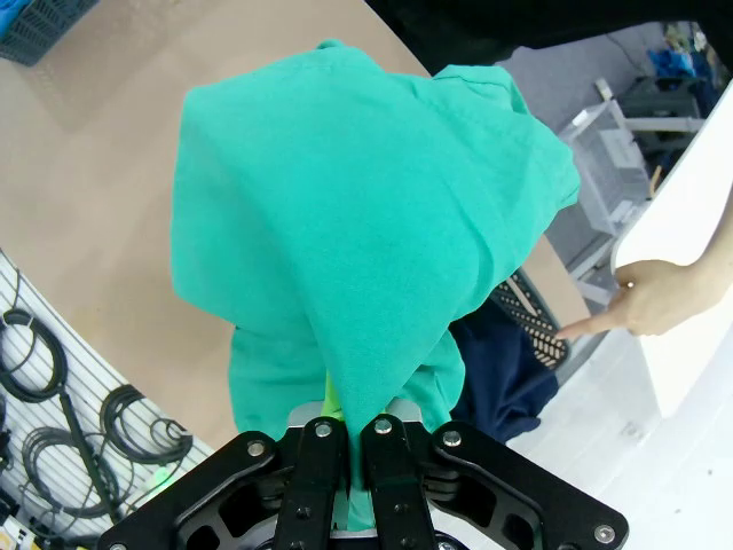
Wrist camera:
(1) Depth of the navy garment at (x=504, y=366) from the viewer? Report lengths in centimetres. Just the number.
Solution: 45.8
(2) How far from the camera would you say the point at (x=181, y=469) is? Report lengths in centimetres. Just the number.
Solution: 69.1
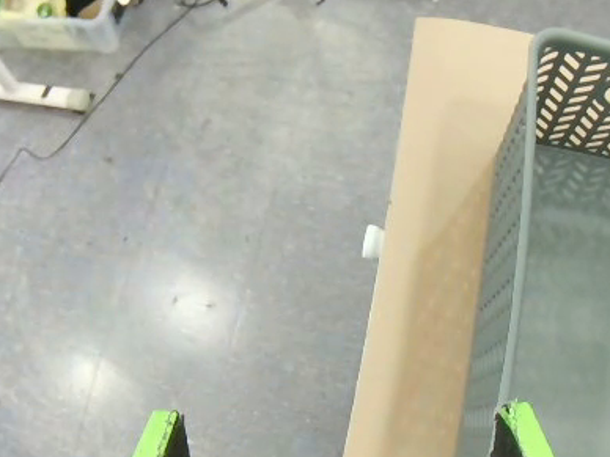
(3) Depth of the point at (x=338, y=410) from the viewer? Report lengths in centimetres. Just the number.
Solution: 119.0
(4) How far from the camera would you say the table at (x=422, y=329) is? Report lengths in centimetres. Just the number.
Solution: 38.8
